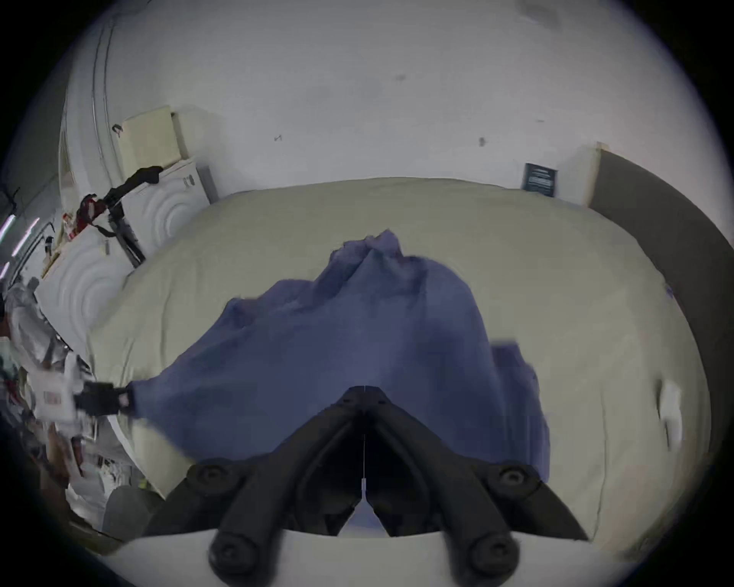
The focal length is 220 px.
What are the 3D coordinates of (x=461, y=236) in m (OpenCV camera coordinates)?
(0.209, -0.127, 0.439)

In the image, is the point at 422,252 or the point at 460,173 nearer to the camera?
the point at 422,252

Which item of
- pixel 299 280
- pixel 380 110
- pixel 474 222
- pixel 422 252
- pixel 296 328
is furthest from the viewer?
pixel 380 110

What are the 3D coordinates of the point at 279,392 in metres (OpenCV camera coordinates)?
(-0.094, 0.106, 0.205)

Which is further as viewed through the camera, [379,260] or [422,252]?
[422,252]

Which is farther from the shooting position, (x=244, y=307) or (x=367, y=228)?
(x=367, y=228)

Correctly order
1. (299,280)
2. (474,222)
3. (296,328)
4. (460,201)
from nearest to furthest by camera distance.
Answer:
(296,328)
(299,280)
(474,222)
(460,201)

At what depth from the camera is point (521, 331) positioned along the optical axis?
0.253 m

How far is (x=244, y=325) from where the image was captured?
0.297 meters

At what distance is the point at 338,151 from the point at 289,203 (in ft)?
1.257

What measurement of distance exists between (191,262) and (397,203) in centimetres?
64.5

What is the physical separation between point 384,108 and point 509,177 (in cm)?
62.6

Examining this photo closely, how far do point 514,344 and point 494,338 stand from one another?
0.098ft

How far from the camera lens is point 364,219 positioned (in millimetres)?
540

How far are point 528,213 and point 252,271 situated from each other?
0.775 m

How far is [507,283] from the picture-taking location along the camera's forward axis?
32.2 cm

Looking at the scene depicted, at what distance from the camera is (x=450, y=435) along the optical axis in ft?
0.545

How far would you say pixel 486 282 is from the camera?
1.078 feet

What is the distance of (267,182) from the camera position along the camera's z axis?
105.1 cm

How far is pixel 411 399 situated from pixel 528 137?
1.084 metres

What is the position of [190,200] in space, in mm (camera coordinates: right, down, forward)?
(-1064, -565, 940)

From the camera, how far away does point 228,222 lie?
0.692 meters

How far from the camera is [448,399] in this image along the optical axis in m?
0.190
